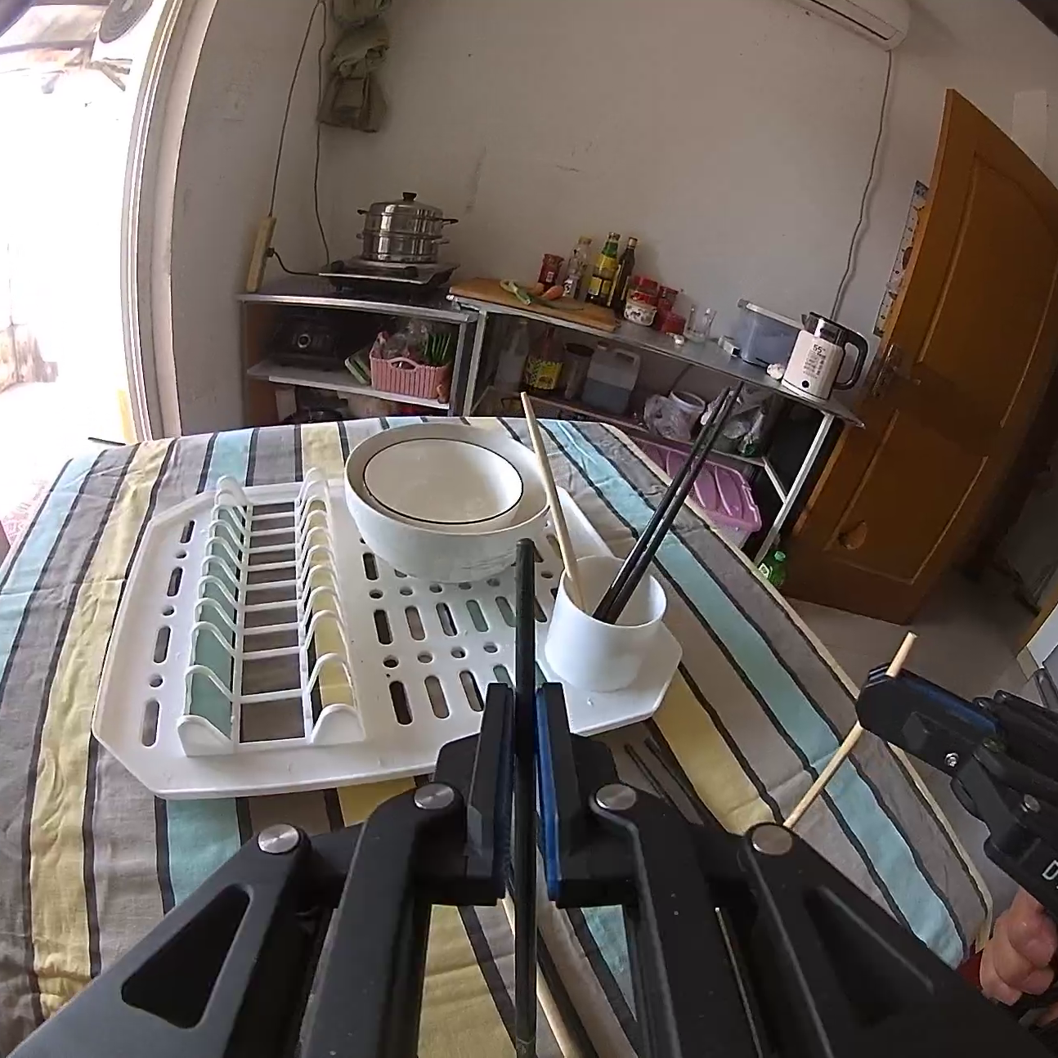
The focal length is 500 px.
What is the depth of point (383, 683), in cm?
29.7
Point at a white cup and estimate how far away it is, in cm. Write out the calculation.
Pixel: (590, 653)
Edges: (553, 609), (654, 639)
Size in pixels = √((654 - 553)² + (639 - 609)²) = 105 px
Actual size ≈ 6.5 cm
Distance from the camera = focal length · actual size / size in pixels = 500 · 6.5 / 105 = 31.0 cm
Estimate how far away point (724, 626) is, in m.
0.413
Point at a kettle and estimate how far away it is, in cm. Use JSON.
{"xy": [822, 343], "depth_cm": 107.9}
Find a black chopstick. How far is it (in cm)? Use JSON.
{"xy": [626, 580], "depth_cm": 32.5}
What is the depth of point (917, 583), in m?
1.587
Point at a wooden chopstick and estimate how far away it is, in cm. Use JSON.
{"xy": [903, 650], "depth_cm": 12.8}
